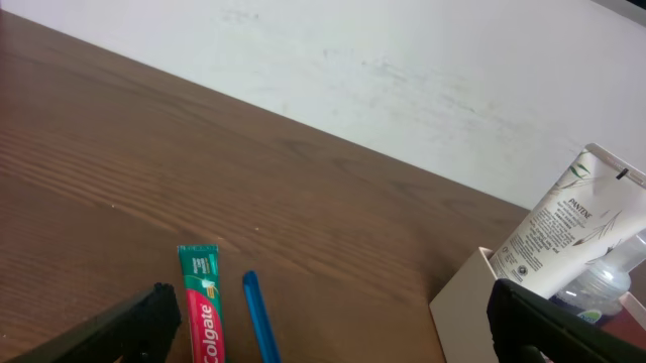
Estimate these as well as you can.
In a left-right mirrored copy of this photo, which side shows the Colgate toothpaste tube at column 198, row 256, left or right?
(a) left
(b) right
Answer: (b) right
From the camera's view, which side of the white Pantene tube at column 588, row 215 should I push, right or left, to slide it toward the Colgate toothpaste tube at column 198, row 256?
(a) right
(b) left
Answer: (a) right
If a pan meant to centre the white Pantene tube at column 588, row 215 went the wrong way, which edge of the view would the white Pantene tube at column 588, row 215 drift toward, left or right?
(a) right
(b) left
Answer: (a) right
